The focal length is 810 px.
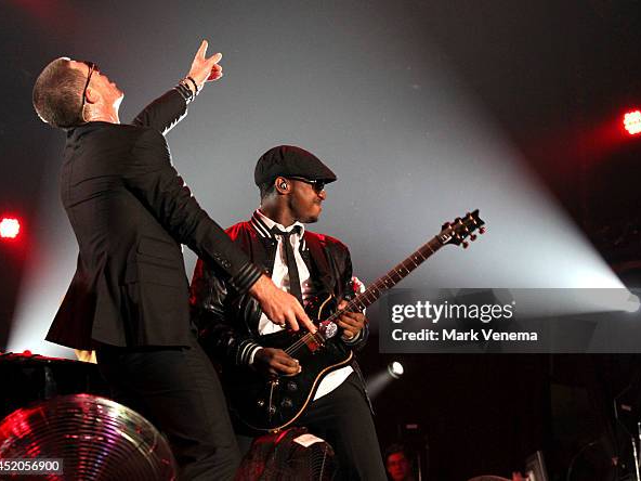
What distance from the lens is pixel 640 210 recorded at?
6.59m

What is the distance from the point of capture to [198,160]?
6.20m

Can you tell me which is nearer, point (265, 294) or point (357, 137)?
point (265, 294)

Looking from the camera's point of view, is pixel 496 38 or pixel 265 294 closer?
pixel 265 294

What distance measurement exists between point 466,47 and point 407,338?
7.87 feet

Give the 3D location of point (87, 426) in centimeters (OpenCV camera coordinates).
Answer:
(-62, 49, 216)

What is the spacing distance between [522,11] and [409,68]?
1015 millimetres

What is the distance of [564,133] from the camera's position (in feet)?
21.9

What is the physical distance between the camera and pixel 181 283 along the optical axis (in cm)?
233

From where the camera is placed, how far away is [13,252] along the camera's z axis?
23.8ft

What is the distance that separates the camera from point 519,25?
6.51 meters

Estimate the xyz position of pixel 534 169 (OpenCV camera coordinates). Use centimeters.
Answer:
(173, -57, 654)

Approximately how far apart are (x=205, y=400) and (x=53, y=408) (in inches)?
15.7

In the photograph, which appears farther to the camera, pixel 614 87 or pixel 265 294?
pixel 614 87

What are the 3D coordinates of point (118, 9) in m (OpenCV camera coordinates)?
(-1.58, -1.81, 6.33)

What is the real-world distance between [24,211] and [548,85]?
4557 mm

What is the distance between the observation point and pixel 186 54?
6.32 metres

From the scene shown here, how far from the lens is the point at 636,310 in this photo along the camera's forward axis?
6.20m

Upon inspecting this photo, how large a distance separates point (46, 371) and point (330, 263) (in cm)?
128

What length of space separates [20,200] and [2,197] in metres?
0.24

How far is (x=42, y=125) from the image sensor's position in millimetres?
6575
